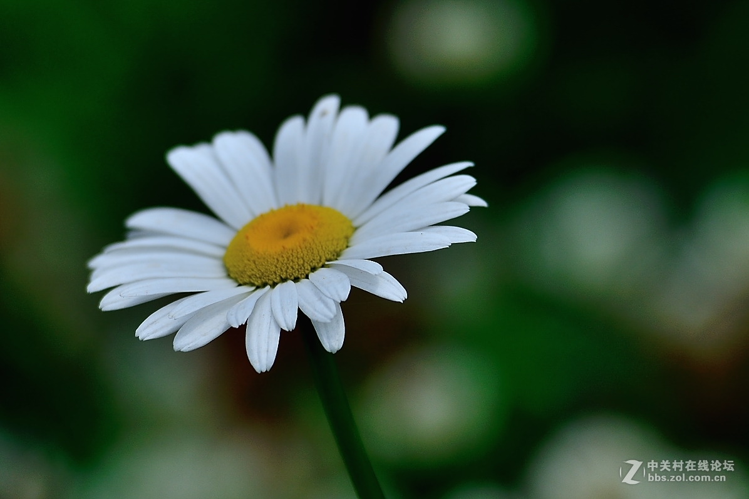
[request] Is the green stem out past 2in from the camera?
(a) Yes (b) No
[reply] a
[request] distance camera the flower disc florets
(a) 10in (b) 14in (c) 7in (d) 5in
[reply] d
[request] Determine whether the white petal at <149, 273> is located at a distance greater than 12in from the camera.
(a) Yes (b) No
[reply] b
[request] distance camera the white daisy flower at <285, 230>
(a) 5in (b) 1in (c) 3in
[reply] a
